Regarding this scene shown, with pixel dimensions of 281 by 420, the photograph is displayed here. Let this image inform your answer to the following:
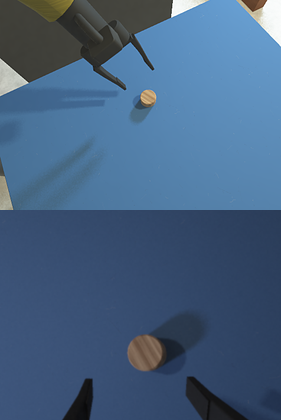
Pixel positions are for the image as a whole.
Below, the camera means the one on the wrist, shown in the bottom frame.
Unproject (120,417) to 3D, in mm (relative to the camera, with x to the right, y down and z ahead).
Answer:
(-25, 121, 219)

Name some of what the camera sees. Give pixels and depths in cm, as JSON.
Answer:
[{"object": "cylinder", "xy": [146, 353], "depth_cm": 20.8}]

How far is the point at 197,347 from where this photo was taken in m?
0.22

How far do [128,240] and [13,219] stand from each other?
0.860 feet

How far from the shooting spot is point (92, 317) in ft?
0.86

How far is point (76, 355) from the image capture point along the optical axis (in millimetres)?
254

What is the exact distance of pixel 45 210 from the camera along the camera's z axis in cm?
33.9

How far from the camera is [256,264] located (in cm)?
22.3

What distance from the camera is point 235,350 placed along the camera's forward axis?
20.8 cm

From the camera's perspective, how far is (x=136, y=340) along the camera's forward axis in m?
0.21

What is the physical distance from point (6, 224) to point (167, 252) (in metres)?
0.34

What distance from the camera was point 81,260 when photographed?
290mm

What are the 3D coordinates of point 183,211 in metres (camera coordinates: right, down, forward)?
(0.050, -0.127, 0.261)

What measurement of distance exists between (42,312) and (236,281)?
0.863 ft
